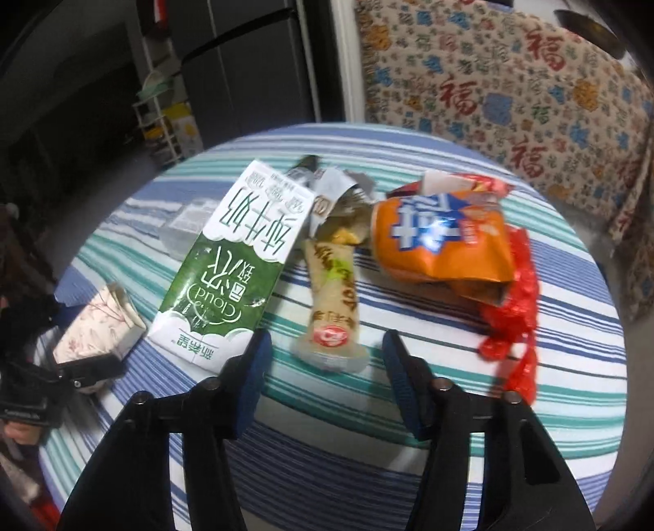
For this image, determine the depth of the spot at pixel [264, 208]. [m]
0.131 meters

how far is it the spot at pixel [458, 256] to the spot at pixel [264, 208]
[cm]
10.3 centimeters

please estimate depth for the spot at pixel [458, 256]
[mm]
108 millimeters

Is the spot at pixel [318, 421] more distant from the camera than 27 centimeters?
Nope

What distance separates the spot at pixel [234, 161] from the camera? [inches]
12.7 inches

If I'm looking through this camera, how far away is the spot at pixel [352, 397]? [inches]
4.6 inches

